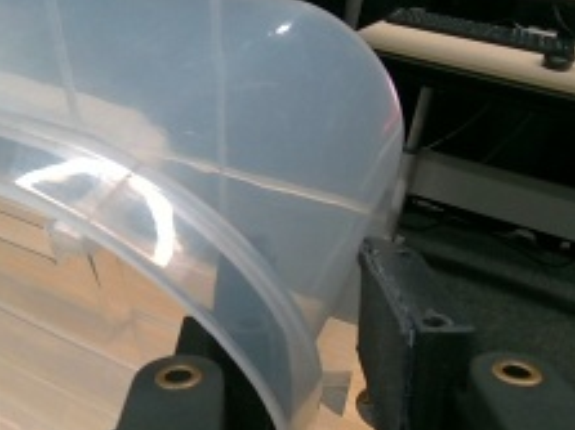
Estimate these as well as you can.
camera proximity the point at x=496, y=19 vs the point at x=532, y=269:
The point at x=496, y=19.
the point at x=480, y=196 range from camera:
1.69m.
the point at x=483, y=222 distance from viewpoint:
2.10m.
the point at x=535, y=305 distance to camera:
1.73m.
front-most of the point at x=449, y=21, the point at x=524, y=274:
The point at x=449, y=21.
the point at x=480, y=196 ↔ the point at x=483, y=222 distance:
0.44m.
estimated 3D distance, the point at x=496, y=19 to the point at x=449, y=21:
0.21m.
